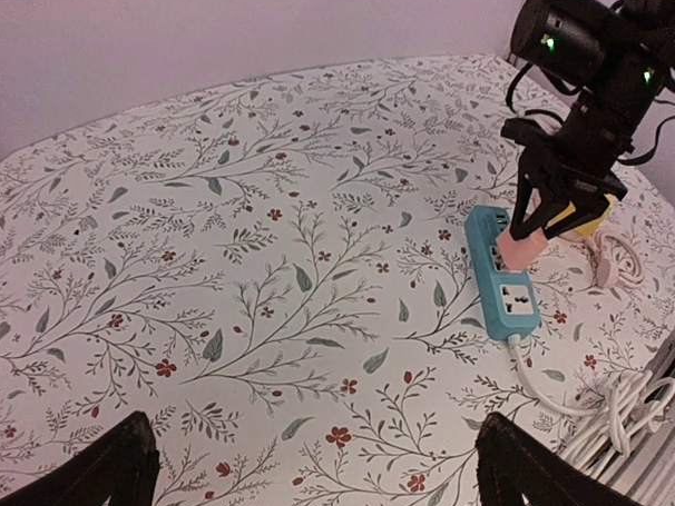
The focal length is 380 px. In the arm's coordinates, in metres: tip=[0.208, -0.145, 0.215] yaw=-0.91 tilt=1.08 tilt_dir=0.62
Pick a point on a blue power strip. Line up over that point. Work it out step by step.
Blue power strip: pixel (508, 298)
Going straight down, the gripper lands at: (298, 475)
Error right in the image ≈ 0.204 m
Error up in the image ≈ 0.150 m
Image right, in the arm's axes = (cos(yaw), sin(yaw)) = (cos(-0.91), sin(-0.91)) = (0.614, -0.790)
Image up, in the arm's axes = (-sin(yaw), cos(yaw)) = (0.790, 0.614)
Move = error right * image right + error up * image up = 0.204 * (0.614, -0.790) + 0.150 * (0.790, 0.614) = (0.244, -0.069) m
Target = tip + move = (0.208, -0.145) + (0.244, -0.069) = (0.452, -0.214) m
Distance to move = sqrt(0.244^2 + (-0.069)^2) = 0.254 m
Lined up before moving (within 0.02 m)? 0.254 >= 0.02, so no
